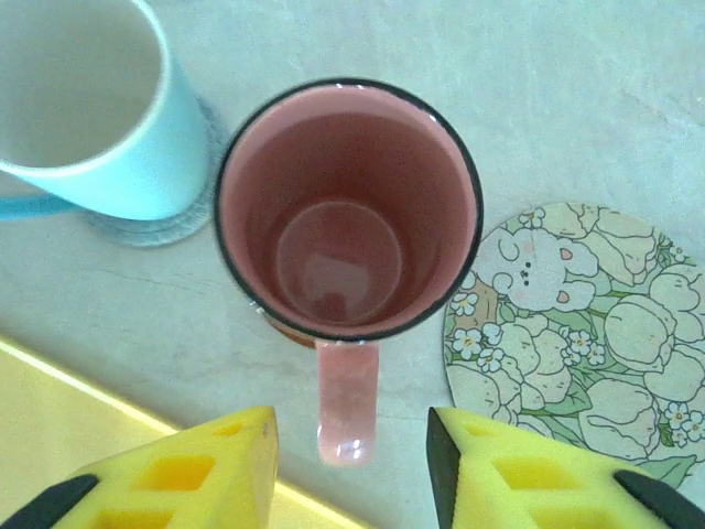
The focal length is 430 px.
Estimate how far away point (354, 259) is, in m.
0.254
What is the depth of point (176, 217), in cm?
25.4
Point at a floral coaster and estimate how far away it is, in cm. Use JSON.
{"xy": [584, 331], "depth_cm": 26.2}
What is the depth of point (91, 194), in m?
0.173
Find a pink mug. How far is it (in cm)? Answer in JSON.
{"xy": [347, 209], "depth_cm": 25.8}
